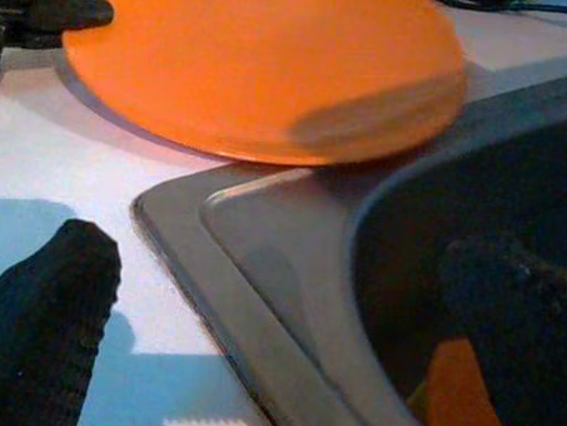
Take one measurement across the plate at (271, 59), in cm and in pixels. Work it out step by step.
Actual size ≈ 23.5 cm
Edge pixels: (78, 79), (458, 41)
Size in the image = √((458 - 78)² + (79 - 41)²) = 382 px
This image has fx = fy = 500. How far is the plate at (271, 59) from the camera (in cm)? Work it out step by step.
Distance from the camera = focal length · actual size / size in the image = 500 · 23.5 / 382 = 30.8 cm
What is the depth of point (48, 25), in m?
0.284
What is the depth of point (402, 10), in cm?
33.5
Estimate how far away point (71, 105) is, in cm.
29.1
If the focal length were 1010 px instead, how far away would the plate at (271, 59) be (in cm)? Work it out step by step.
Distance from the camera = focal length · actual size / size in the image = 1010 · 23.5 / 382 = 62.1 cm
